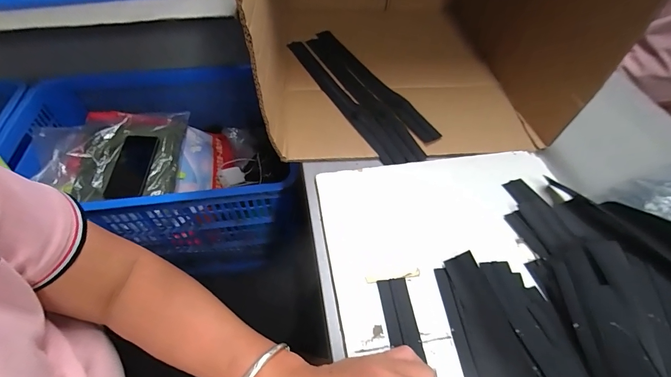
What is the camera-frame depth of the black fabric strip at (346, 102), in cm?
54.3
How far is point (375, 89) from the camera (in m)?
0.565
